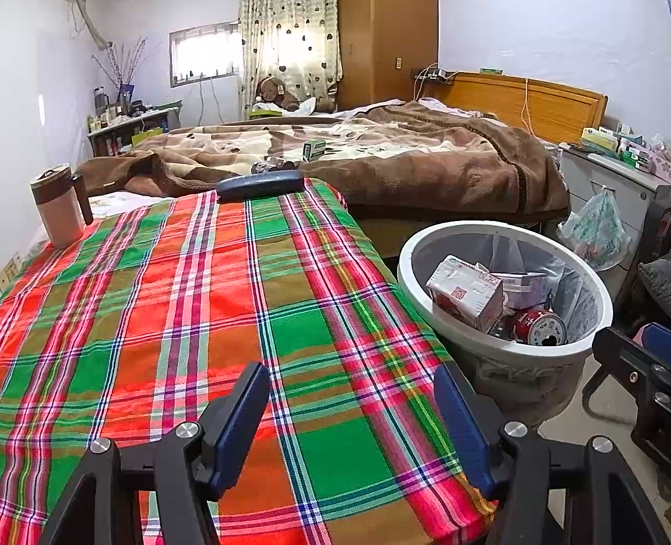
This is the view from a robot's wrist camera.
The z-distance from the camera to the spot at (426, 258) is 0.35 m.
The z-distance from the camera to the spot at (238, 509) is 0.12 m.
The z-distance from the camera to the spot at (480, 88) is 1.50 m.
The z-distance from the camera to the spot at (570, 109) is 0.98 m.
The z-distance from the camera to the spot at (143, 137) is 1.91 m.
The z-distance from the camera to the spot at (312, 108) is 2.34 m.
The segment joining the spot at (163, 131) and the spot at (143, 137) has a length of 0.16 m.
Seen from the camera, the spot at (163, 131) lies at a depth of 1.95 m.
